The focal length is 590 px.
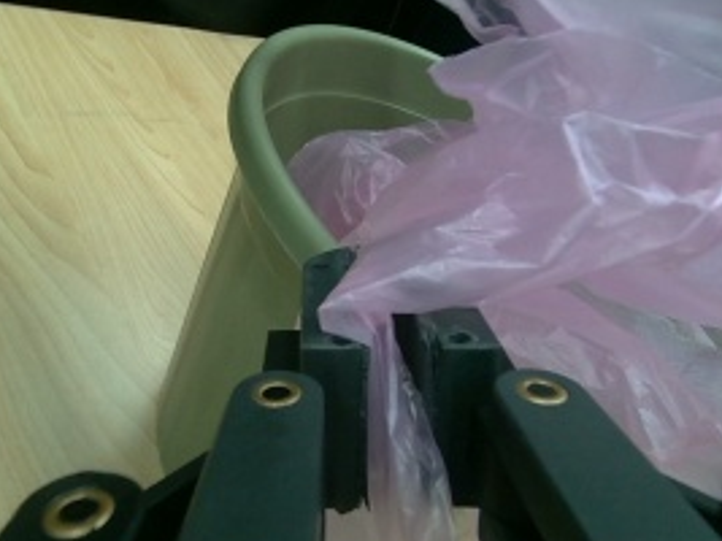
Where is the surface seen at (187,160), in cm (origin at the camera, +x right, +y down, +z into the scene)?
(-14.1, -8.9, 46.5)

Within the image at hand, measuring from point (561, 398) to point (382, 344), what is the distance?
27 millimetres

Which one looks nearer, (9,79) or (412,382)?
(412,382)

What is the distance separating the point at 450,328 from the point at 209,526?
44 millimetres

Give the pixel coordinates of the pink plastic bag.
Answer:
[612, 182]

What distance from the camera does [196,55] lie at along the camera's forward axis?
0.59 m

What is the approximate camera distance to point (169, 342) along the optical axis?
345 millimetres

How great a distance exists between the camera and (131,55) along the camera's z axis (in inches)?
20.75

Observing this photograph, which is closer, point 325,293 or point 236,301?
point 325,293

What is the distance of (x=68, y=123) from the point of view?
0.43 metres

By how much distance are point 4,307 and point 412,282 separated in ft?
0.96

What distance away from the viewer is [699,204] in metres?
0.11

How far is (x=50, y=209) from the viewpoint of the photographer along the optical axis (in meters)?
0.36

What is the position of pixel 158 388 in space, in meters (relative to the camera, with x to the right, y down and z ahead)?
(-0.113, 0.065, 0.322)

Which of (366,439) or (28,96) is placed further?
(28,96)

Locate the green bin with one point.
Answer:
[271,101]

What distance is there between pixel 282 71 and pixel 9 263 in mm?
208

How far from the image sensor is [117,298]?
346 mm

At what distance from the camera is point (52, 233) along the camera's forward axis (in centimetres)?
35.3
